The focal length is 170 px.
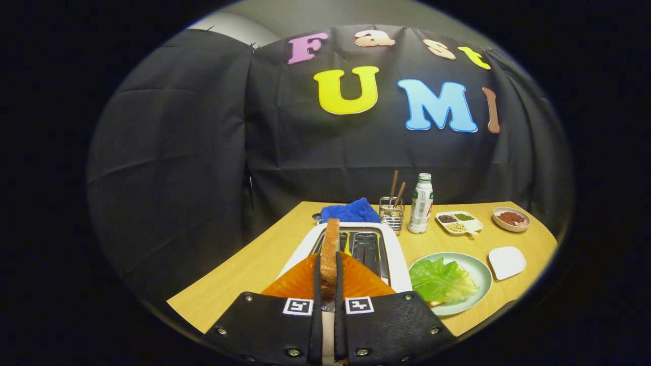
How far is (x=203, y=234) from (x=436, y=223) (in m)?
1.03

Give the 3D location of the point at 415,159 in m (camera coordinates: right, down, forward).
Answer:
(0.370, -0.153, 0.653)

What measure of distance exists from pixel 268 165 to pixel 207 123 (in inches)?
17.78

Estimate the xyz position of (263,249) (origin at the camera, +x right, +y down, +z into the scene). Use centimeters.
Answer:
(-19.6, 20.0, 43.1)

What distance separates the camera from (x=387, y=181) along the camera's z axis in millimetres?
715

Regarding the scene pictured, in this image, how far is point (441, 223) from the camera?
1.559 feet

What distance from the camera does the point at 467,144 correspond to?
0.55m

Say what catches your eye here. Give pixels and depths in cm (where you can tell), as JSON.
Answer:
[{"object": "golden-brown toast slice", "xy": [332, 249]}, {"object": "pale green round plate", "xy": [481, 274]}, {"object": "white two-slot toaster", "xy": [399, 264], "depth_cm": 14.0}, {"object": "wooden desk", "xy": [244, 269], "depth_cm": 33.1}]

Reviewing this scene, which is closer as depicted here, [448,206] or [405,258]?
[405,258]

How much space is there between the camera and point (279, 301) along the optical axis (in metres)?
0.06

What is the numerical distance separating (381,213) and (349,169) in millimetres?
332

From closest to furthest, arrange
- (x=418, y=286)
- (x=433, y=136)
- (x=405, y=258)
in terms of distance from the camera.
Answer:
(x=418, y=286)
(x=405, y=258)
(x=433, y=136)

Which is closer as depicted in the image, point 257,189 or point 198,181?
point 198,181

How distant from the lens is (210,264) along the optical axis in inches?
24.49

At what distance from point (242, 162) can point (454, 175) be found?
1133mm

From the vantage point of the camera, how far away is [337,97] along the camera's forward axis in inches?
26.51

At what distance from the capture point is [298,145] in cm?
78.7

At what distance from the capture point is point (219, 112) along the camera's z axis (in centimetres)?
65.8
